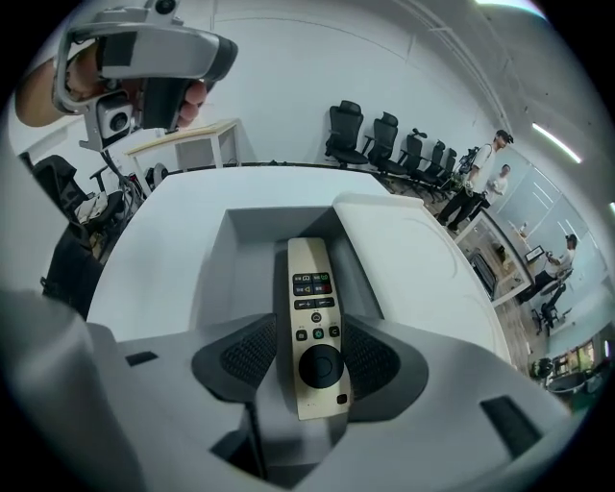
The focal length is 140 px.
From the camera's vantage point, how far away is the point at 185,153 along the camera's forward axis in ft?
5.646

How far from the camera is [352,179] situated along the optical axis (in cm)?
36.5

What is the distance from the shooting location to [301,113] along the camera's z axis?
1627mm

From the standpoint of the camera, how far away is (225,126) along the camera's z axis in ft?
3.697

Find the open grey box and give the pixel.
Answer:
(216, 275)

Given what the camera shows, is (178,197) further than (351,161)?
No

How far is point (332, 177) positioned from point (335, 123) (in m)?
2.082

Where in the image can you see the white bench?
(159,232)

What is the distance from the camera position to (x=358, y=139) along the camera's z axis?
6.504ft

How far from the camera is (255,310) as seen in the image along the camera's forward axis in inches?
5.37

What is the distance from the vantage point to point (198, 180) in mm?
279

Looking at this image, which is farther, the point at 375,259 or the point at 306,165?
the point at 306,165

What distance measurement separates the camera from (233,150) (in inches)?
74.21

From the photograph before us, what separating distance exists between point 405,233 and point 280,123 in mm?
2374

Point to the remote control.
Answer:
(310, 288)

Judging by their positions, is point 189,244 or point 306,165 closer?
point 189,244

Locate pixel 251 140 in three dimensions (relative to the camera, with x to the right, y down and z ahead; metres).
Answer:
(-0.782, -1.569, 1.824)

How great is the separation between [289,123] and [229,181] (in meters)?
2.159

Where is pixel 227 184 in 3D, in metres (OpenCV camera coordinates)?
(-0.163, -0.132, 0.276)

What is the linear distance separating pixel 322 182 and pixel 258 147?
7.297 feet
